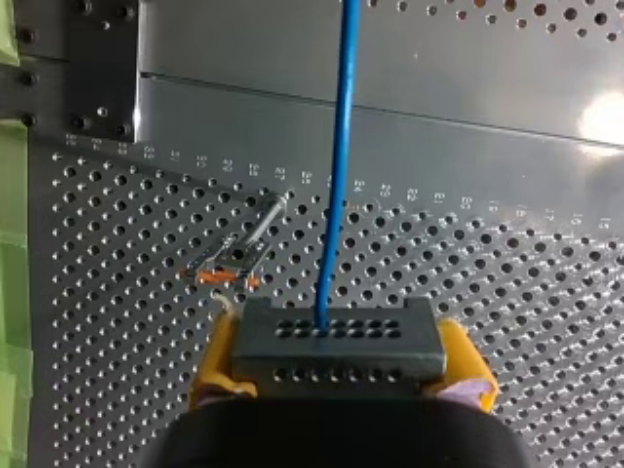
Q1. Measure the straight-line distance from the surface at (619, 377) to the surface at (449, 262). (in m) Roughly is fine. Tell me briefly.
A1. It's about 0.16 metres.

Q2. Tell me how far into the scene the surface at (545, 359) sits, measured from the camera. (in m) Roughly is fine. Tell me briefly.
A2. That's 0.46 metres.

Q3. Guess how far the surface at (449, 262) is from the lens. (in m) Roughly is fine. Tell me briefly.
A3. About 0.45 metres.

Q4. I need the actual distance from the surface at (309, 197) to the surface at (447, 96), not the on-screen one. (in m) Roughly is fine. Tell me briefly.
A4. It's about 0.12 metres.

